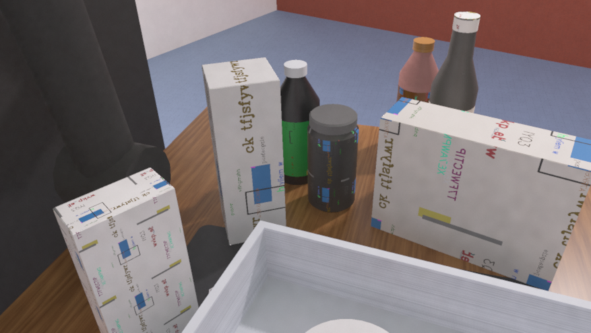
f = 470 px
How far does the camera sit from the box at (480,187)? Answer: 49.4cm, roughly.
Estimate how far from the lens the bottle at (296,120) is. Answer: The depth is 62.6cm.
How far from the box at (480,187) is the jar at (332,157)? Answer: The distance is about 17.3cm.
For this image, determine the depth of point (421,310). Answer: Depth: 47.2cm.
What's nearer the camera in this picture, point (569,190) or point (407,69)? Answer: Looks like point (569,190).
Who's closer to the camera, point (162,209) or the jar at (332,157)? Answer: Going with point (162,209).
